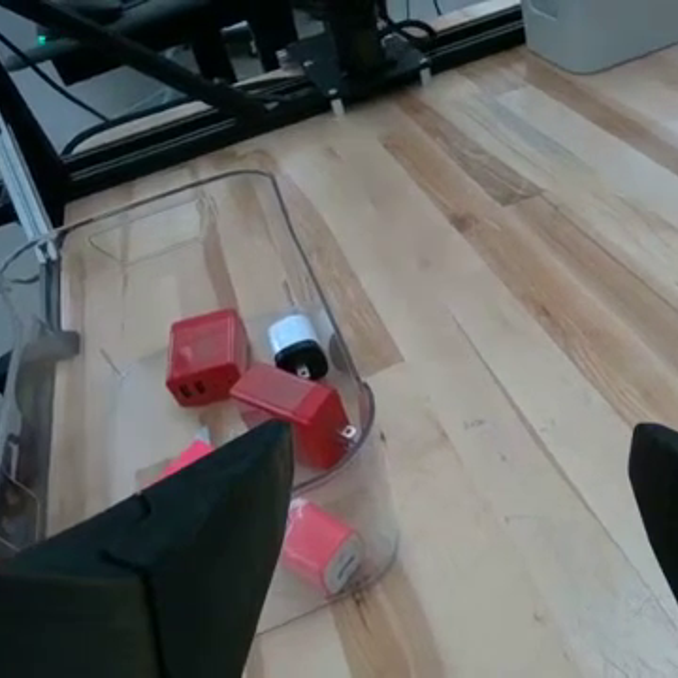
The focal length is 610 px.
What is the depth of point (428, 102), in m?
0.652
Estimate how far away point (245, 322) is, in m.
0.447
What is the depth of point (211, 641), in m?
0.074
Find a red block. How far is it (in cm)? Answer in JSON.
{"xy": [208, 338], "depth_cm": 39.0}
